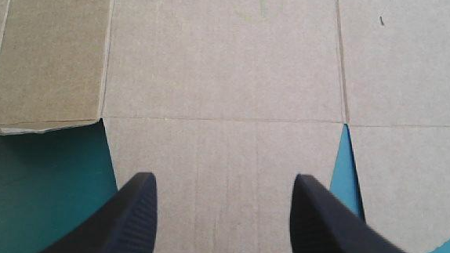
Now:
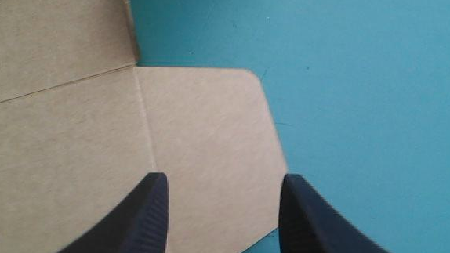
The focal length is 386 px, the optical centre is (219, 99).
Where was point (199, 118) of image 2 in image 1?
[202, 110]
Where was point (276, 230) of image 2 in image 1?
[288, 229]
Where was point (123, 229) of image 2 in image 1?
on the gripper
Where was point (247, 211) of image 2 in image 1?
[256, 209]
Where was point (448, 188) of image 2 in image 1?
out of view
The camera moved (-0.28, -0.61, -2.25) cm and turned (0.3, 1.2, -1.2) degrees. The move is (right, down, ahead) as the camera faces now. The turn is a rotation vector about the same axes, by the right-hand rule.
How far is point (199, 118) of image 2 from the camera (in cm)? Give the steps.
In image 1: (202, 110)
Lens distortion: small
Corrected for the turn = (202, 110) rotated by (-0.3, -1.2, 1.2) degrees = (194, 112)
Disparity in y = 112 - 118 = -6 px, too small to triangulate
Depth by eye ≈ 31.6 cm
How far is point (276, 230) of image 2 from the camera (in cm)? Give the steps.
In image 1: (288, 229)
Lens distortion: small
Corrected for the turn = (288, 229) rotated by (-0.3, -1.2, 1.2) degrees = (277, 232)
Disparity in y = 232 - 230 = 2 px, too small to triangulate
Depth by eye ≈ 29.0 cm
